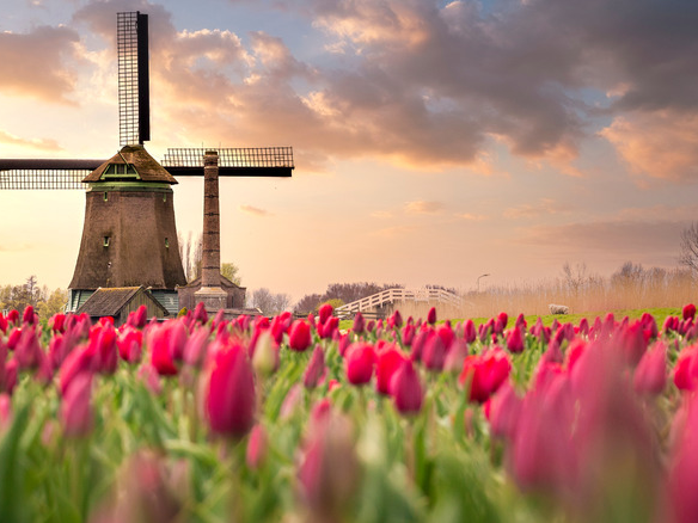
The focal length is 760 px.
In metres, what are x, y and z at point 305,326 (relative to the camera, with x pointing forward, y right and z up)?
(3.41, -0.19, -0.29)

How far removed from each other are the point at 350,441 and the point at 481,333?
180 inches

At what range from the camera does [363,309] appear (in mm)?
40159

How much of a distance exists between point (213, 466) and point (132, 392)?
89cm

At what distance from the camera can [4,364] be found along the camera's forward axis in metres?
2.39

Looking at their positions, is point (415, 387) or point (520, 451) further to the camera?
point (415, 387)

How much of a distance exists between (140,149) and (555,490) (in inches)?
1468

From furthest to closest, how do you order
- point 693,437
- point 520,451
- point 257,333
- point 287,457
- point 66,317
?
point 66,317 > point 257,333 > point 287,457 > point 520,451 > point 693,437

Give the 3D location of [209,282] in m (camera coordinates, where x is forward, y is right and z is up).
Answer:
(33.38, -6.04, -0.91)

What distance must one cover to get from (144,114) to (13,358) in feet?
117

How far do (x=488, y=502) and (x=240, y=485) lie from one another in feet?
1.47

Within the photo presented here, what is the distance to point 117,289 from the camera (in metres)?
28.3

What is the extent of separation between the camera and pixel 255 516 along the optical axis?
1173mm

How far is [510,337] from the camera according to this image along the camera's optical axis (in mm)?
3900

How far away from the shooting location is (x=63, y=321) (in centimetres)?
566

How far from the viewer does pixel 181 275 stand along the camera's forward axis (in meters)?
37.3

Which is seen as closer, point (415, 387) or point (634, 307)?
point (415, 387)

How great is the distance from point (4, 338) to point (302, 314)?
1169 inches

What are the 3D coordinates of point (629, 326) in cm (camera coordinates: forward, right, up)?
(301, 112, -26)

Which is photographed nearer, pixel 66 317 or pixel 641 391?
pixel 641 391

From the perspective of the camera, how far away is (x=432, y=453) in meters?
1.69

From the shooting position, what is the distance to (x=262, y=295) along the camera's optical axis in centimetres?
7185

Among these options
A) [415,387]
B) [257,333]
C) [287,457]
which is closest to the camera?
[287,457]
